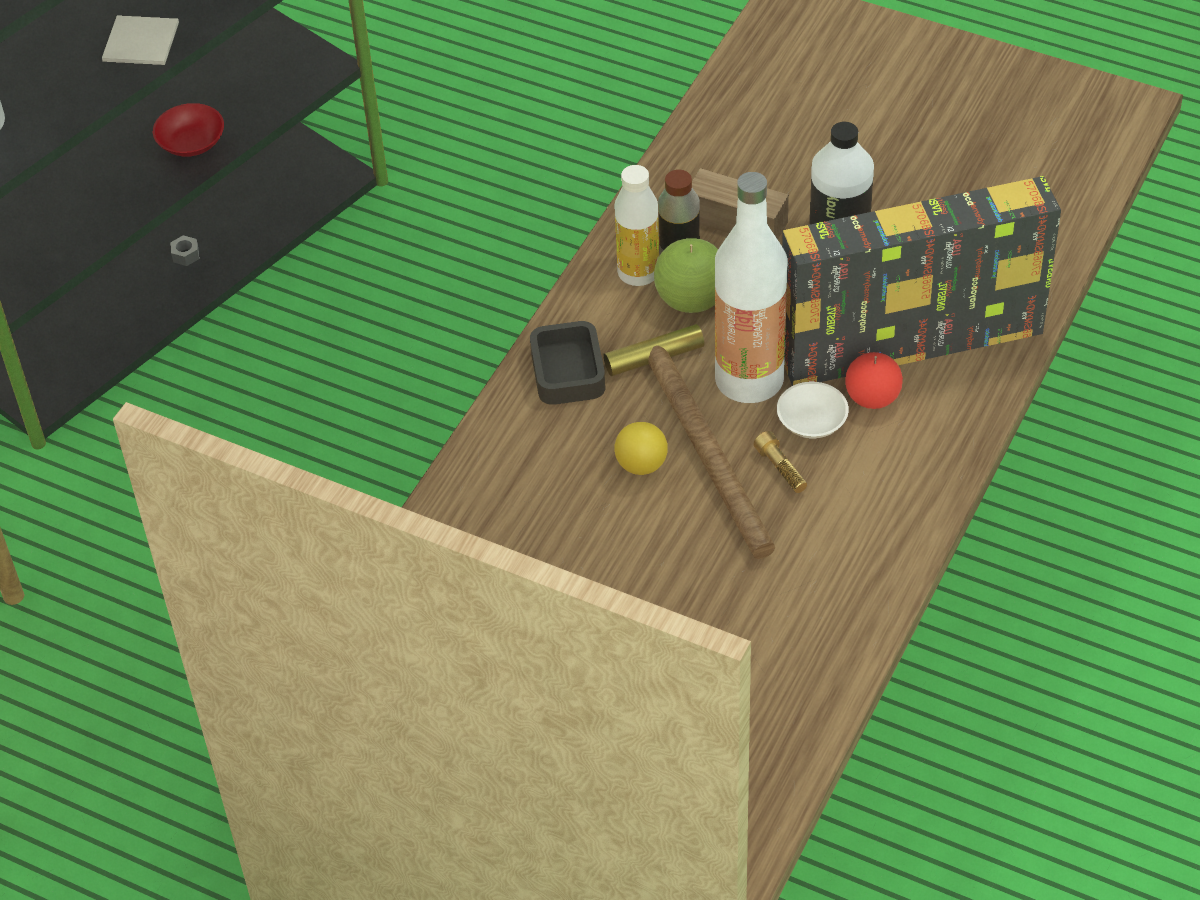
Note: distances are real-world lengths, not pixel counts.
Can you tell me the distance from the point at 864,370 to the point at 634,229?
1.011 ft

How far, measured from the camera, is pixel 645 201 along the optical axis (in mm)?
2811

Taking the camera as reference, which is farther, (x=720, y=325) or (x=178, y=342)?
(x=178, y=342)

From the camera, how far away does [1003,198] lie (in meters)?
2.694

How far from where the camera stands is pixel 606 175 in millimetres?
3882

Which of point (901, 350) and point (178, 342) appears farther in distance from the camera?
point (178, 342)

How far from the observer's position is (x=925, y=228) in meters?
2.670

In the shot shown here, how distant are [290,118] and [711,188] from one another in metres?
0.926

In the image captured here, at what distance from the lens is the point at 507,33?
4.095 meters

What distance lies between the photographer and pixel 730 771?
2053 millimetres

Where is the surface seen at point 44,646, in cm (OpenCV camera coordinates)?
(-73.4, 26.0, 336.2)

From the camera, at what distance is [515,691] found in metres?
2.121

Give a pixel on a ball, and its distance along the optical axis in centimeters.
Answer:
[641,448], 268.5 centimeters

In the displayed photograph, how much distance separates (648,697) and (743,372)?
781mm

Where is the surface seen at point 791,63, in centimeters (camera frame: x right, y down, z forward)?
(23.5, -47.5, 312.9)

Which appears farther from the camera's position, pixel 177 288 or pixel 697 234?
pixel 177 288

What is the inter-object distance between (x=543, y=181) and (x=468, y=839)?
1.697 meters

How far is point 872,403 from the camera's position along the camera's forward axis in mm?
2745
